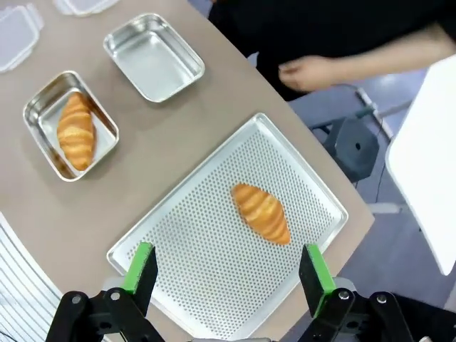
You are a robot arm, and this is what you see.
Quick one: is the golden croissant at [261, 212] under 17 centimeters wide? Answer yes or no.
Yes.
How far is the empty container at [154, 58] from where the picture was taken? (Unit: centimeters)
It's roughly 47.2 centimeters from the lens.
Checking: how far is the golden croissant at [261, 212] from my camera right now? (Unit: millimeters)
I'd say 443 millimeters.
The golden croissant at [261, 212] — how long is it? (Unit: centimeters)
Roughly 14.8 centimeters.
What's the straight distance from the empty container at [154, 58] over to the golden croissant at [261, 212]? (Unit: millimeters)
~368 millimeters
